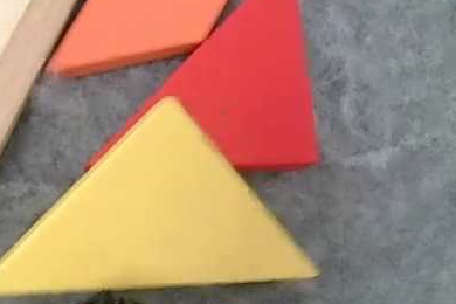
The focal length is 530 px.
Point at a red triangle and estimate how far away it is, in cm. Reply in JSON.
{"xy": [244, 83], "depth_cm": 15.4}
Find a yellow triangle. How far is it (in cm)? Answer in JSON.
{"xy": [161, 215], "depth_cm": 14.0}
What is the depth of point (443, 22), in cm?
18.8
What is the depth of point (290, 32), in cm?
16.0
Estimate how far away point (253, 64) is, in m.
0.156
